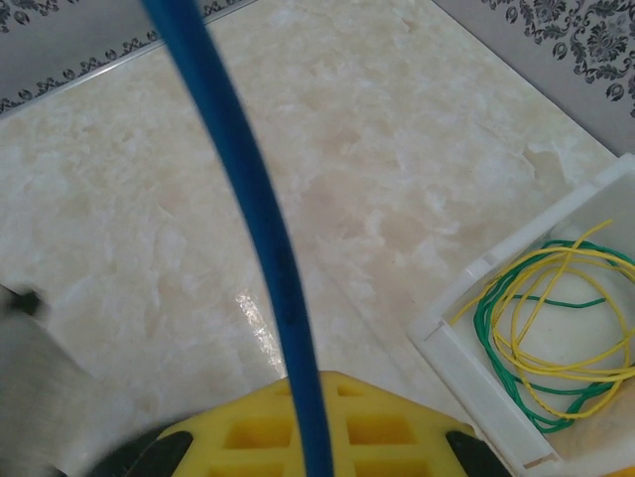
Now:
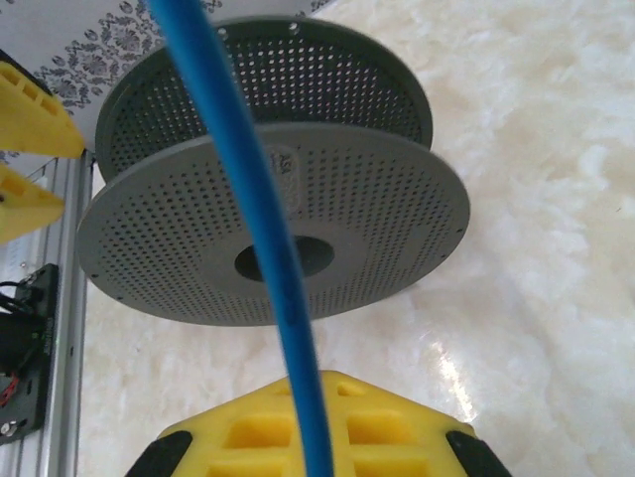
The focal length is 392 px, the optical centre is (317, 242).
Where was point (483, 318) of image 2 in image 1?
hidden
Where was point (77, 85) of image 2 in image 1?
out of view
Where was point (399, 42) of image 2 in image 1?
hidden
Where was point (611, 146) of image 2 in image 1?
[385, 211]
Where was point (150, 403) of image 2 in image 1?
out of view
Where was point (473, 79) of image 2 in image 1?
[282, 145]
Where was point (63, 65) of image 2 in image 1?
out of view
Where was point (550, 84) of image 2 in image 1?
[341, 157]
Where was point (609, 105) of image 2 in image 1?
[382, 178]
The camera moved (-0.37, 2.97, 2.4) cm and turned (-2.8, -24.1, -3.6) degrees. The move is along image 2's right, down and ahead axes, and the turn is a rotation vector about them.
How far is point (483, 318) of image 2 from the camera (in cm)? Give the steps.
Same point in image 1: hidden, so can't triangulate
Estimated depth ≈ 25.3 cm
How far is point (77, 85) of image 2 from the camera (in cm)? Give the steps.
Same point in image 1: out of view, so can't triangulate
Estimated depth ≈ 54.0 cm
